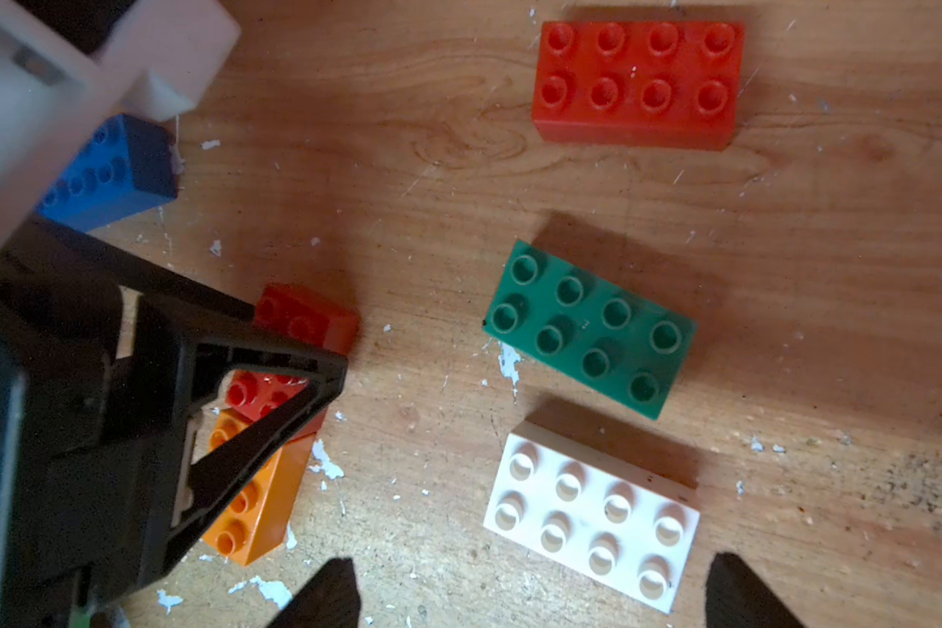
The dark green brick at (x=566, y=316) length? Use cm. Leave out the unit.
6.3
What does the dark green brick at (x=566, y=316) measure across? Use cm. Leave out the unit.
3.1
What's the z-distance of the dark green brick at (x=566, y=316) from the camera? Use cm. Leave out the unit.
16.0
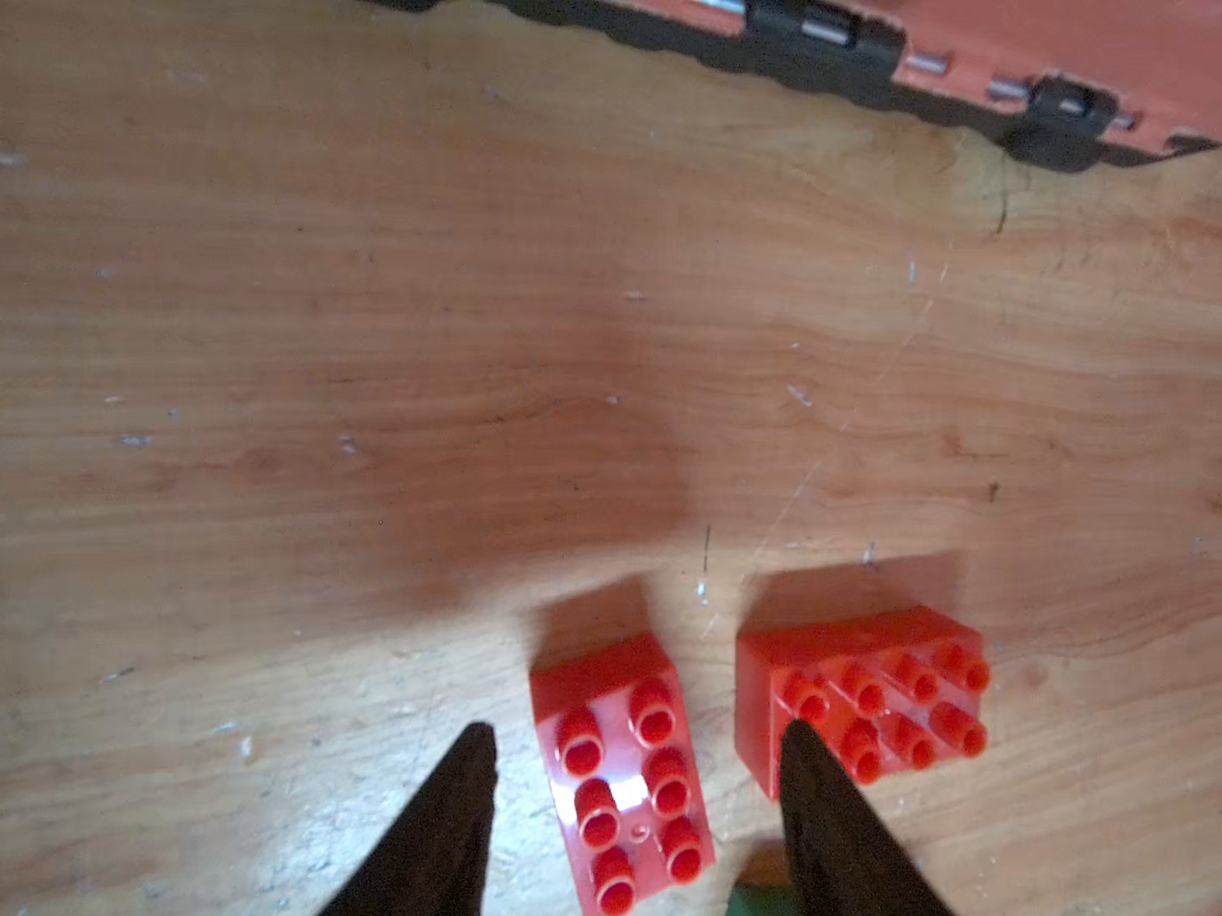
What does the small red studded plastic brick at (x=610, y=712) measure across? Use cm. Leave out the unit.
3.2
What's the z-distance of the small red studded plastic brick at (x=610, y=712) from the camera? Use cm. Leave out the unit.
11.3
